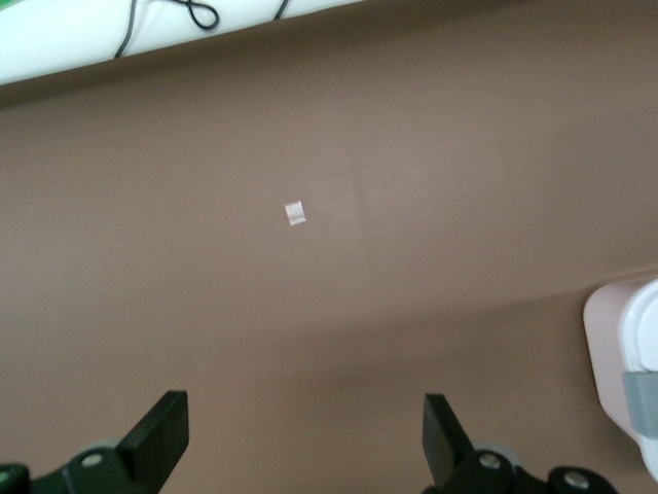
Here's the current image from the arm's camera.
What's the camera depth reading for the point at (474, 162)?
Roughly 53.8cm.
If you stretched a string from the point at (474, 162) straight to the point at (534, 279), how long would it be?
Roughly 17.8cm.
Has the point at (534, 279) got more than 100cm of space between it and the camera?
no
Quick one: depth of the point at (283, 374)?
That's 57.5cm.
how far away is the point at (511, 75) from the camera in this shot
It's 52.9cm away.
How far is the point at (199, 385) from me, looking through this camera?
Depth: 58.8cm.
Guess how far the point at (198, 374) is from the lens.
I'd estimate 58.8cm.
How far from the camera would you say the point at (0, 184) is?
61.1cm.
